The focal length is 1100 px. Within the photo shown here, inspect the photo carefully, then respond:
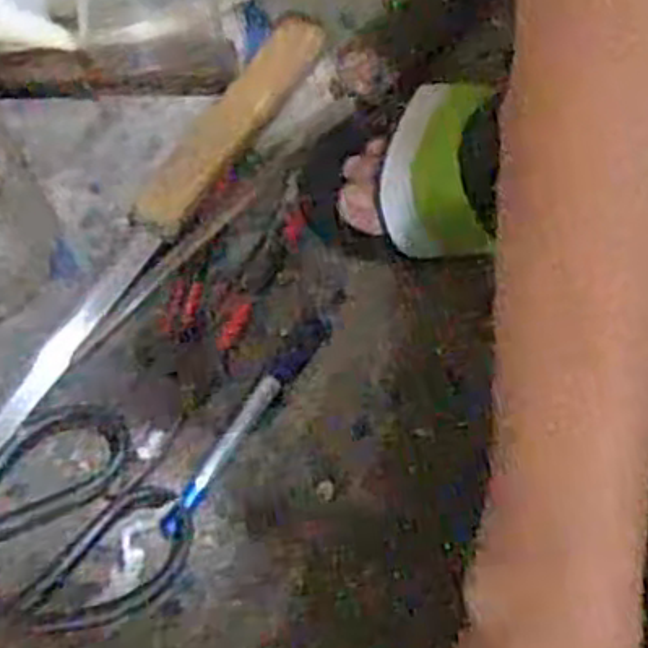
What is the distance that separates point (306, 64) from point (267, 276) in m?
0.14

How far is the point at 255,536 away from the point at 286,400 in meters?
0.07

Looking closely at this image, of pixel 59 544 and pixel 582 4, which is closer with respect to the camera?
pixel 582 4

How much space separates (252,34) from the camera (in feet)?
2.17

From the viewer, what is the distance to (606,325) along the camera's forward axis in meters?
0.30

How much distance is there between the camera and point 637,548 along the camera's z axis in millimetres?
308

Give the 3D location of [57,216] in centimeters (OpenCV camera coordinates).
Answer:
(-15.3, -6.2, 62.9)

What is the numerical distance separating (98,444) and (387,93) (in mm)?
259

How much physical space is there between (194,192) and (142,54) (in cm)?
9.6

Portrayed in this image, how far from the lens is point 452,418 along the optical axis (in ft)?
1.82

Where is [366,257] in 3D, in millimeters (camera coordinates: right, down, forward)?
(23, -36, 595)

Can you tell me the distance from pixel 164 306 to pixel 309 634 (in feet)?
0.61

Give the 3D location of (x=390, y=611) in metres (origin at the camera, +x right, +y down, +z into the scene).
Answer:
(0.031, 0.133, 0.513)

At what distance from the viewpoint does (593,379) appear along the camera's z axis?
0.30 meters

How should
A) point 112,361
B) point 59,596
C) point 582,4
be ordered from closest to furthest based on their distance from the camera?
point 582,4, point 59,596, point 112,361

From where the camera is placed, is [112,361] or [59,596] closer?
[59,596]

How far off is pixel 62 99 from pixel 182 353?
0.20 metres

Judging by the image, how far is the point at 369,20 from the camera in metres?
0.67

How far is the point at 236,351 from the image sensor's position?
574mm

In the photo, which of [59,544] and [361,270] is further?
[361,270]

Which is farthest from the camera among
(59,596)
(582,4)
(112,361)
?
(112,361)

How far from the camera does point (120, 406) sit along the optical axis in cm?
56.0

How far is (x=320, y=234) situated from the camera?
601 millimetres
